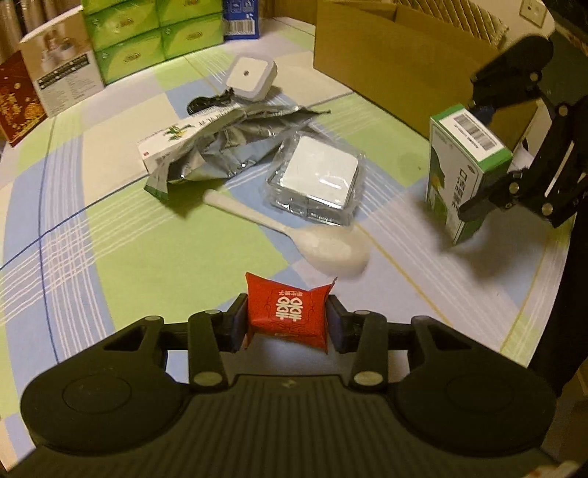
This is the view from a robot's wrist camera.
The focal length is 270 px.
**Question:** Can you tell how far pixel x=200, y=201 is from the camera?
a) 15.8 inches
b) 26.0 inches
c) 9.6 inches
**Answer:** c

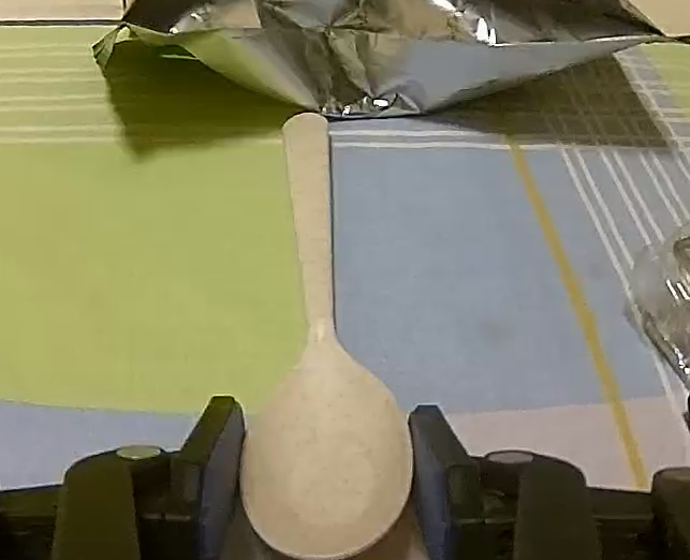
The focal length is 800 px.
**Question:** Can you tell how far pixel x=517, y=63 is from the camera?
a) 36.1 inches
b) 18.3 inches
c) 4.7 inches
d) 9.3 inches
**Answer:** d

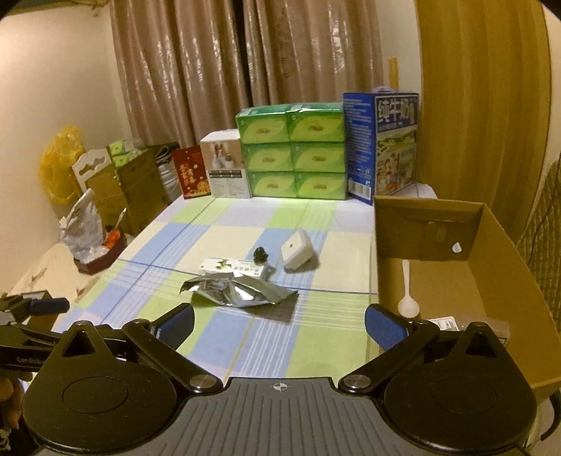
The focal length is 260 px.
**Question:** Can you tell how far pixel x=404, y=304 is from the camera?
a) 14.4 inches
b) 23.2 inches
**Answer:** a

